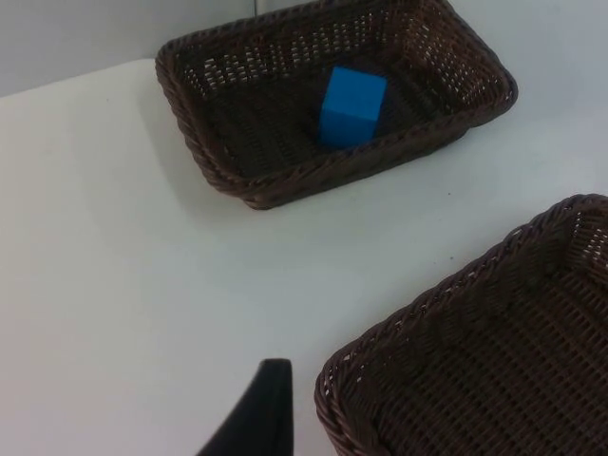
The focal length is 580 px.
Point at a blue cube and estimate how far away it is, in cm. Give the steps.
Position in the image: (355, 92)
Opposite edges: (323, 103), (377, 117)
Apparent size = √((377 - 323)² + (117 - 103)²) = 56 px
Real size ≈ 4.8 cm
Depth = focal length × real size / apparent size = 580 × 4.8 / 56 = 49.7 cm
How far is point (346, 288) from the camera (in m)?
0.486
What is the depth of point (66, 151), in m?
0.554
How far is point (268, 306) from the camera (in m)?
0.475
